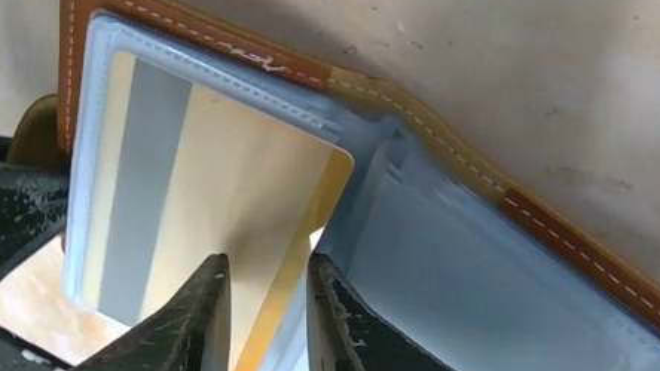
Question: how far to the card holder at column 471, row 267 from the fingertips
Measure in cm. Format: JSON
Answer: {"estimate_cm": 4.7}

